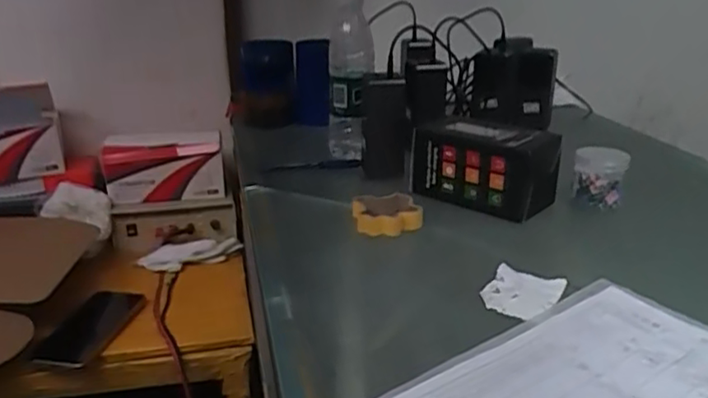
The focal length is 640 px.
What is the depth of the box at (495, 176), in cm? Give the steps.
Opposite edges: (412, 157), (557, 181)
Real size ≈ 17.4 cm
Size in pixels = √((557 - 412)² + (181 - 157)²) = 147 px
Distance = focal length · real size / size in pixels = 640 · 17.4 / 147 = 75.8 cm
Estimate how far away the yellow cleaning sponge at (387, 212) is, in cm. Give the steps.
Opposite edges: (352, 216), (423, 210)
Real size ≈ 7.7 cm
Size in pixels = √((423 - 352)² + (216 - 210)²) = 71 px
Distance = focal length · real size / size in pixels = 640 · 7.7 / 71 = 69.4 cm
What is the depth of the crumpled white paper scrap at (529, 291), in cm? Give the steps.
Opposite edges: (486, 284), (557, 302)
Real size ≈ 6.4 cm
Size in pixels = √((557 - 486)² + (302 - 284)²) = 73 px
Distance = focal length · real size / size in pixels = 640 · 6.4 / 73 = 56.1 cm
